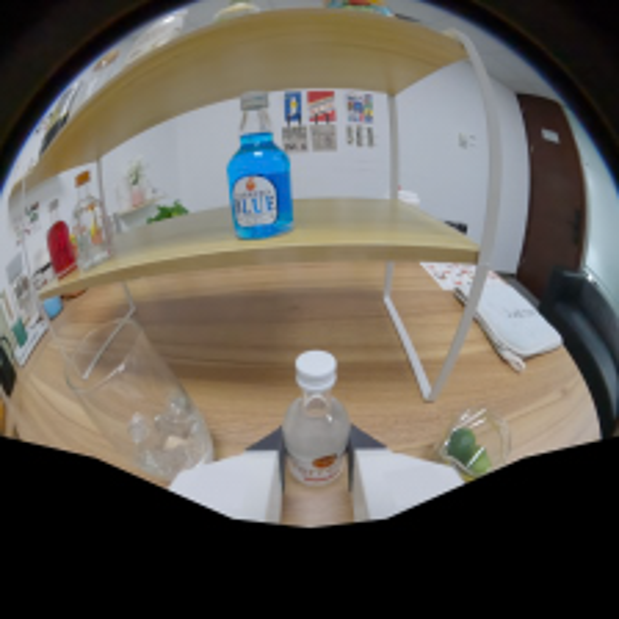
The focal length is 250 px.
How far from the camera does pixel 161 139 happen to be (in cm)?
121.4

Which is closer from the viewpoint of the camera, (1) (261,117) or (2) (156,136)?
(1) (261,117)

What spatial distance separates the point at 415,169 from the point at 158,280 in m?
1.977

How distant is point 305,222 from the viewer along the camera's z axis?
0.564ft

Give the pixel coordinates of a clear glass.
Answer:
(139,404)

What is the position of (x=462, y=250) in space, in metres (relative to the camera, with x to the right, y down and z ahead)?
(0.095, -0.038, 0.124)

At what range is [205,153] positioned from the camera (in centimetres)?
152.1

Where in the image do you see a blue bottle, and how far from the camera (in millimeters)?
(258, 186), 120 millimeters

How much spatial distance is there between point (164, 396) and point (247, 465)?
63 mm

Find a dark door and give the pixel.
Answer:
[554, 181]

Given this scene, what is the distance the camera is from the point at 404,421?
0.645 ft

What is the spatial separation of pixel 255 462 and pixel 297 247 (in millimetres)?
107

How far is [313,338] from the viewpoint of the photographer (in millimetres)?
306

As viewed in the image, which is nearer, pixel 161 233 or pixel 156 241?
pixel 156 241

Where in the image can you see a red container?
[62, 250]

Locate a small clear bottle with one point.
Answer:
(316, 432)

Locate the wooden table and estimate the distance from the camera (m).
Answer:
[277, 346], 0.294 m

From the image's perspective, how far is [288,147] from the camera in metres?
1.536

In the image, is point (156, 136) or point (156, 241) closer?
point (156, 241)

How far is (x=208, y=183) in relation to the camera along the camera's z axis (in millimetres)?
1674

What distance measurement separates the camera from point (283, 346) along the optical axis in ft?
0.964

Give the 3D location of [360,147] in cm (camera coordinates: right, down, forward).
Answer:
(39.4, -126.4, 152.2)

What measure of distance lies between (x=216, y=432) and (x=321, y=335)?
175 millimetres
